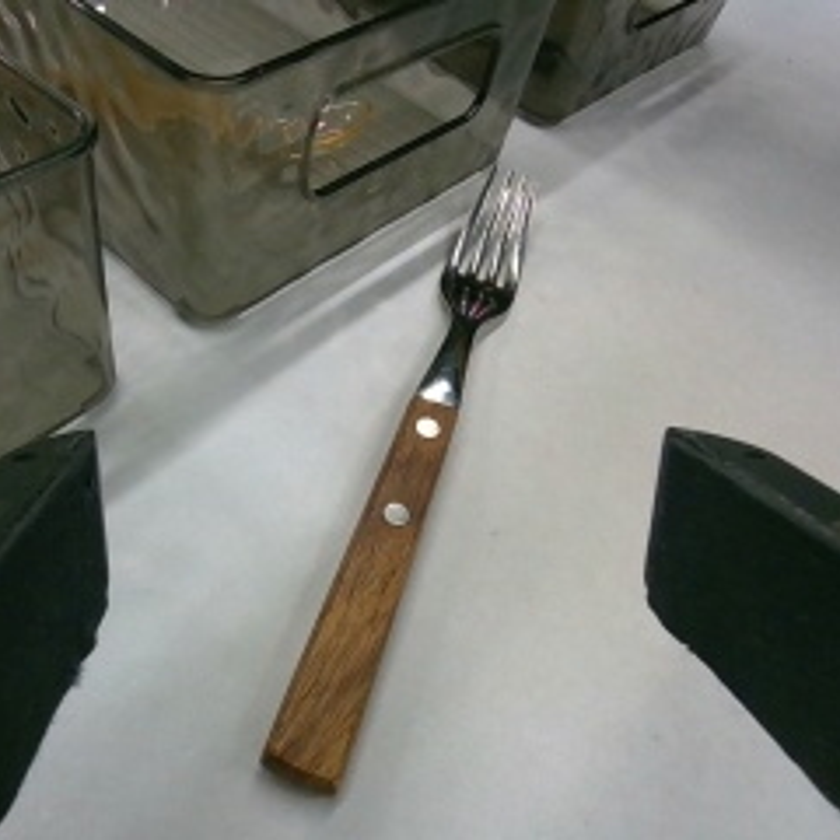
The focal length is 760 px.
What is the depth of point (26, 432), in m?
0.182
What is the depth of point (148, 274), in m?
0.221
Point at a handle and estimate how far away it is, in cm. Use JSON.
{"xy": [316, 726], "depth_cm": 14.8}
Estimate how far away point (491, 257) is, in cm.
25.1
